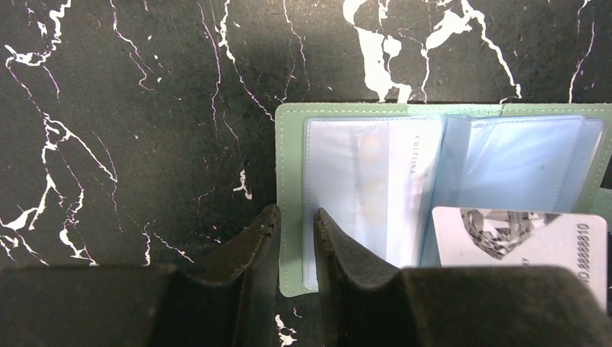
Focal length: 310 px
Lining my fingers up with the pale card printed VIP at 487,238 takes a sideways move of 7.5 cm right.
